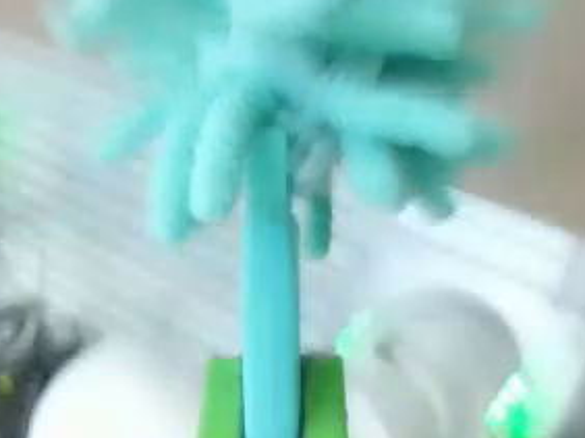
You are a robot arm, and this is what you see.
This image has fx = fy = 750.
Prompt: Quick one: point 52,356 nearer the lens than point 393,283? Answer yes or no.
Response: No.

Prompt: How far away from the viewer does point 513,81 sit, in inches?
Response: Around 19.0 in.

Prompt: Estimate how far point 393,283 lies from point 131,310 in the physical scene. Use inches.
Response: Around 12.9 in.

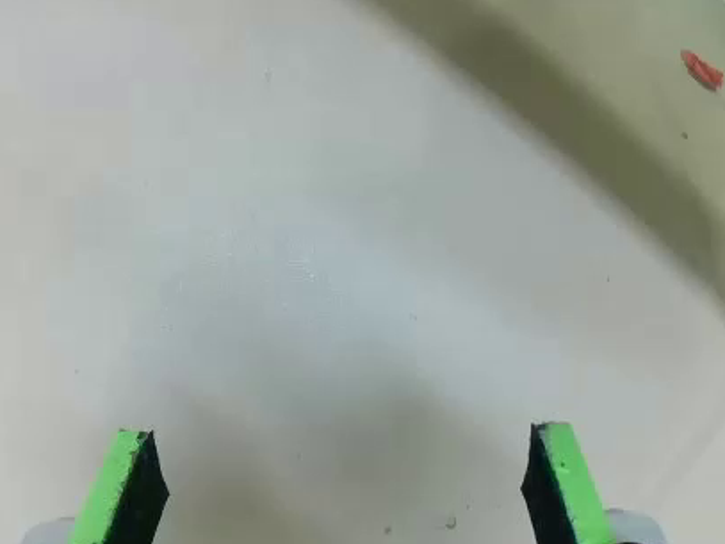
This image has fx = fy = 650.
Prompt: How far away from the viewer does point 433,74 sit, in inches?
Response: Around 10.3 in.

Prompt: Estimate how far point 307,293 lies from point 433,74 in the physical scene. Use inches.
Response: Around 4.2 in.

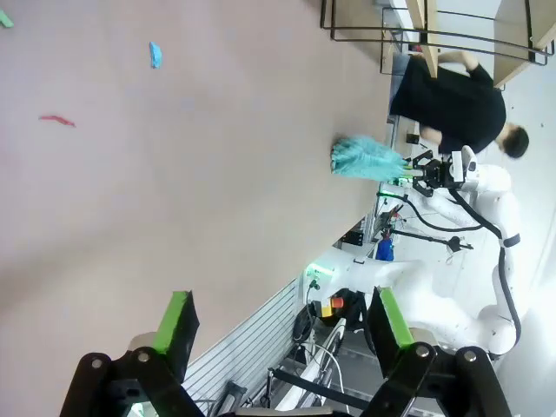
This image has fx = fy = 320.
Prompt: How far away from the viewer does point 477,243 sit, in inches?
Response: Around 118.6 in.

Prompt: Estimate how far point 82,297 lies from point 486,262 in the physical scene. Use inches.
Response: Around 148.3 in.

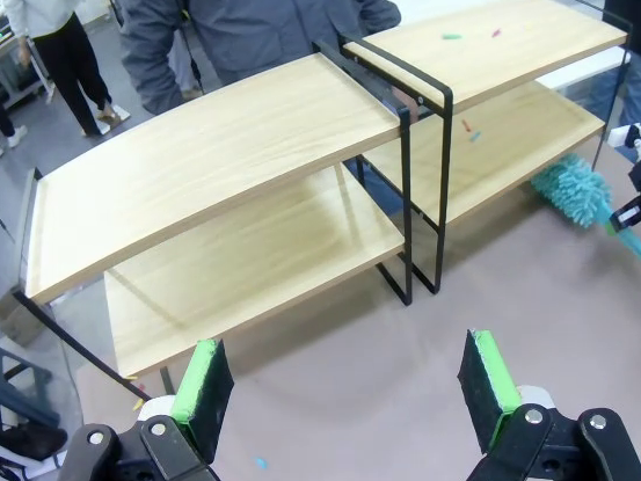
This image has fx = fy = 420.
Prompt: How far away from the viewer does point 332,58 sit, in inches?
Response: Around 18.5 in.

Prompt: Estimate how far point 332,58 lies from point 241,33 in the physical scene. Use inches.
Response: Around 11.2 in.

